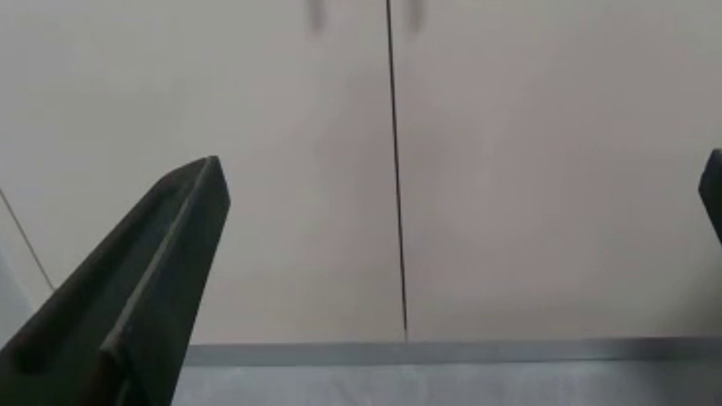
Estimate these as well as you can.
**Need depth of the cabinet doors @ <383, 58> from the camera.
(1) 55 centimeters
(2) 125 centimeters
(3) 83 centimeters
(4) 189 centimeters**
(1) 55 centimeters

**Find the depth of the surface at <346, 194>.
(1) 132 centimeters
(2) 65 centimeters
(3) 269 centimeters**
(2) 65 centimeters

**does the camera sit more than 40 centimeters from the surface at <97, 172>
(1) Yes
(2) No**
(1) Yes

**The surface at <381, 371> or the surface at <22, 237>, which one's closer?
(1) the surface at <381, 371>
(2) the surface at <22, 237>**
(2) the surface at <22, 237>

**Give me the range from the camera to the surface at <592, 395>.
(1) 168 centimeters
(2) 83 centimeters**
(2) 83 centimeters

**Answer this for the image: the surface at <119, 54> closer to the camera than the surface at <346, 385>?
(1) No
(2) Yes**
(2) Yes

